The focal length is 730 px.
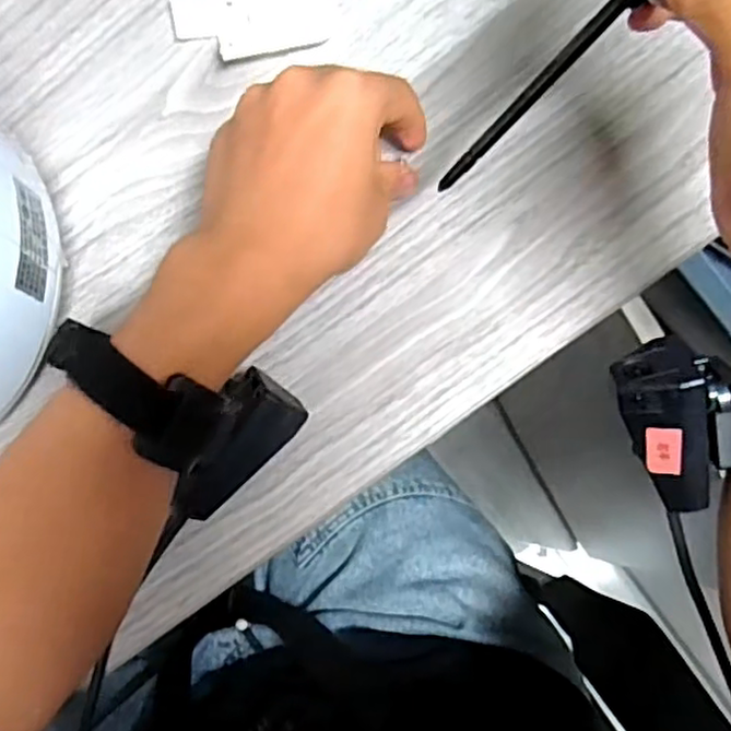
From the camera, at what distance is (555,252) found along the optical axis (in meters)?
0.365

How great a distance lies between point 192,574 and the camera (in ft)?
1.123

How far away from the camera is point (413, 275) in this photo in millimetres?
364

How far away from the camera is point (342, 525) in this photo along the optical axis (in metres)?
0.543

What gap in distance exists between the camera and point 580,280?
1.185 ft

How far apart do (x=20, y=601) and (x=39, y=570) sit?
0.49 inches

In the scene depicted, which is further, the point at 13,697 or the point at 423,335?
the point at 423,335

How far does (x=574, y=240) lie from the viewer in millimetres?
365

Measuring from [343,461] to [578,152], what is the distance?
0.603 ft

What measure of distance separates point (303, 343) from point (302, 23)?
0.161 m

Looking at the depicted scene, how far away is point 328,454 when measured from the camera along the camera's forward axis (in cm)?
35.0

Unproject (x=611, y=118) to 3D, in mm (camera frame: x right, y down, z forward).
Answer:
(113, -114, 373)

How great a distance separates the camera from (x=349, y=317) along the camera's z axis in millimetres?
362

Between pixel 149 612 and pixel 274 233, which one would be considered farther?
pixel 149 612

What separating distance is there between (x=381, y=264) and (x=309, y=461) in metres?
0.102

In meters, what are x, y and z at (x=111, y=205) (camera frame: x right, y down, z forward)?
(-0.130, -0.081, 0.376)

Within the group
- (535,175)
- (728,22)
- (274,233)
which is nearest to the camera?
(728,22)

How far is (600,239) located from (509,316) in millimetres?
55

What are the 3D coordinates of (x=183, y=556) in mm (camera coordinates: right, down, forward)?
(-89, 93, 343)

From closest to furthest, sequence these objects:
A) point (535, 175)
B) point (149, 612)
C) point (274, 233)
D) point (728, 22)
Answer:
point (728, 22) → point (274, 233) → point (149, 612) → point (535, 175)

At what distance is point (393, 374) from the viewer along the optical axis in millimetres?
355

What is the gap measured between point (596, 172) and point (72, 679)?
1.070 feet
